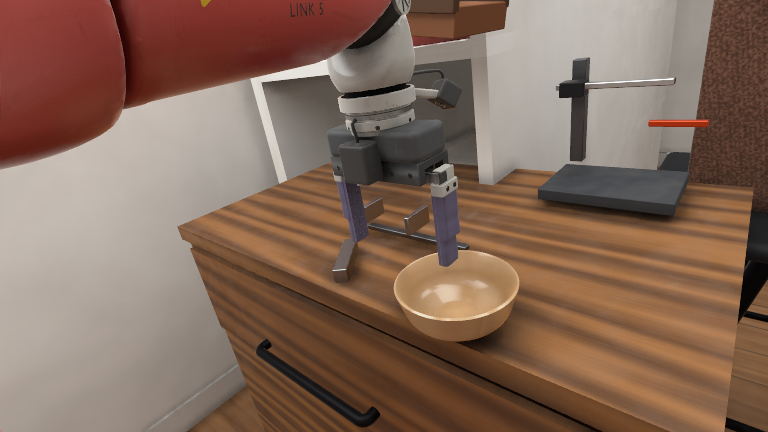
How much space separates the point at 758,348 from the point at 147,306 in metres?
1.776

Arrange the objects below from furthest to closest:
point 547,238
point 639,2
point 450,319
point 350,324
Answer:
point 639,2, point 547,238, point 350,324, point 450,319

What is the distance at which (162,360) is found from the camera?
115.9 centimetres

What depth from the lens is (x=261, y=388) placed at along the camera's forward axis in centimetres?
93.0

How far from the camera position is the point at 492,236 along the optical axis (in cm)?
57.8

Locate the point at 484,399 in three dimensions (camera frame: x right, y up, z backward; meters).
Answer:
(0.099, -0.180, -0.392)

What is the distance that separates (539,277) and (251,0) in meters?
0.413

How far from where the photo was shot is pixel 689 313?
0.380 m

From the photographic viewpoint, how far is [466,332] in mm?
358

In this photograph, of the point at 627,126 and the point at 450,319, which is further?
the point at 627,126

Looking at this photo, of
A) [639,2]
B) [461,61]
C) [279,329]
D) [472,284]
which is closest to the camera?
[472,284]

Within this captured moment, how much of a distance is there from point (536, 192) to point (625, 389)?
426 millimetres

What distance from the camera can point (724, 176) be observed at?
64.7 centimetres

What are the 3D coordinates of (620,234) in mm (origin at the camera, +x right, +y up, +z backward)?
(313, -24, -528)

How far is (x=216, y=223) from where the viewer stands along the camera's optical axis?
806 millimetres

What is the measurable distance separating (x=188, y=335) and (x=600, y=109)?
1.427 metres

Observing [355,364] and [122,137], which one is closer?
[355,364]

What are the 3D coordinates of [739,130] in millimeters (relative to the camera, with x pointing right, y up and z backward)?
(545, 131, -612)

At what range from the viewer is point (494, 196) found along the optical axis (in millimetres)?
710

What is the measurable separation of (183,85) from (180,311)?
1.171 meters

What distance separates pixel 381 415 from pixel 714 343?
392 millimetres

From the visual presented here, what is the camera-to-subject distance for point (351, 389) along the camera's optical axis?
581mm

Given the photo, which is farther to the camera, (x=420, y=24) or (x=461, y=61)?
(x=461, y=61)
